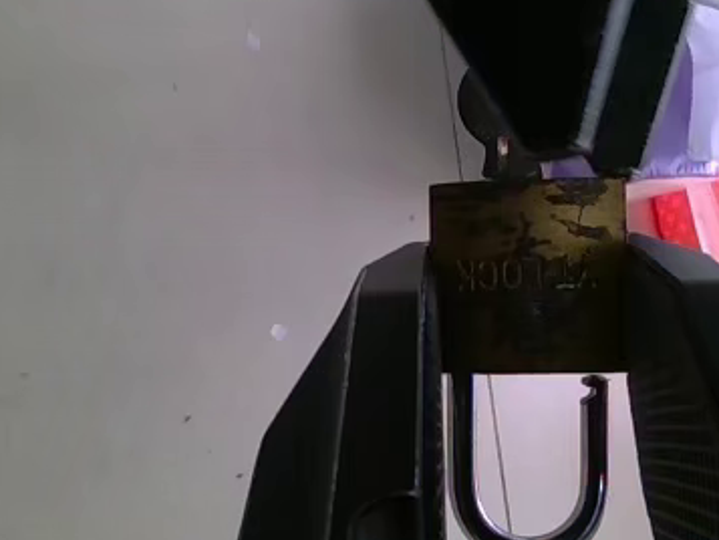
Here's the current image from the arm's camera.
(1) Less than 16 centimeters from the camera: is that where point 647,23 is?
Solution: yes
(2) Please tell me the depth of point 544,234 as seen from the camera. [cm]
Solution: 9.5 centimeters
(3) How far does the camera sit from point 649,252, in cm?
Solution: 8.9 centimeters
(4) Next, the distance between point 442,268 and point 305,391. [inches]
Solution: 1.2 inches
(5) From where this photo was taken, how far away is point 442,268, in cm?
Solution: 9.6 centimeters
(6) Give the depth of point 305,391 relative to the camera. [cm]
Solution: 7.2 centimeters
